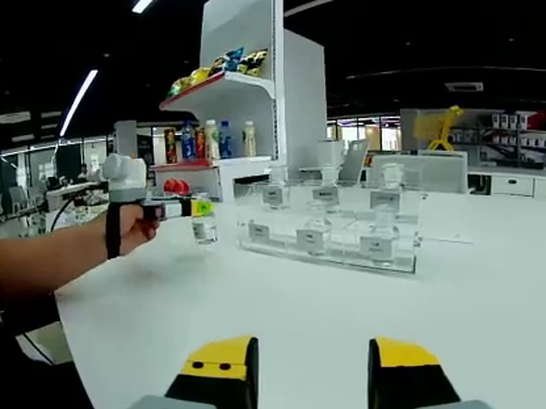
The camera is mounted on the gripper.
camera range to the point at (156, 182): 151.6 cm
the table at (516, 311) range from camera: 20.4 cm
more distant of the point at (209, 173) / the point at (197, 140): The point at (197, 140)
